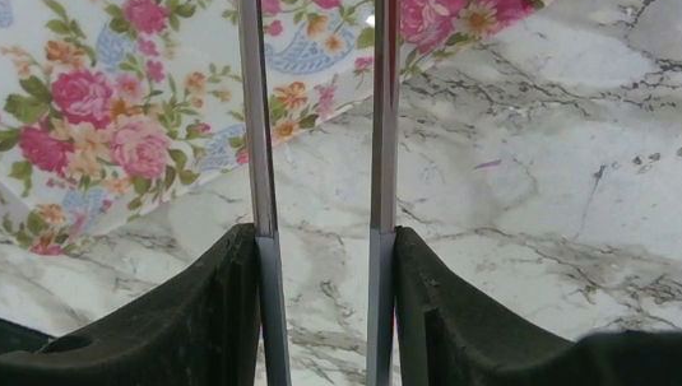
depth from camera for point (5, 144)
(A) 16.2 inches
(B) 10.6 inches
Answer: B
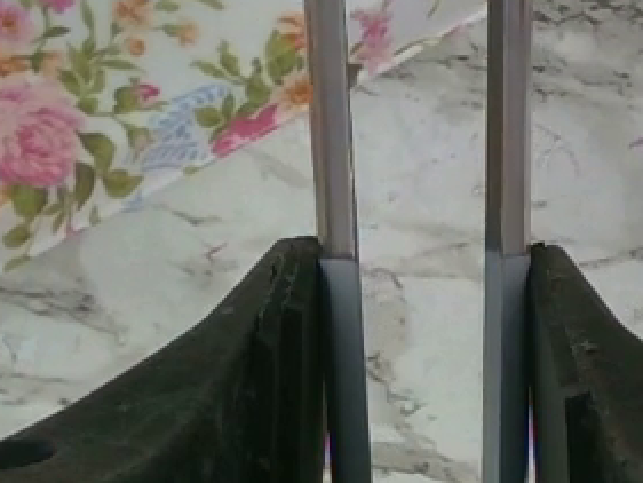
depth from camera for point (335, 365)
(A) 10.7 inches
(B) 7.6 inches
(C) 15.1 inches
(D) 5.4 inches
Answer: D
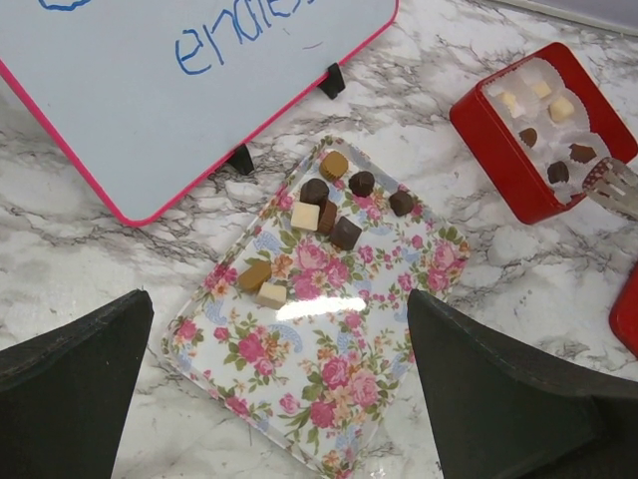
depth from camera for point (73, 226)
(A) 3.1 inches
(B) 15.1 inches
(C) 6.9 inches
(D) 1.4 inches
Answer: B
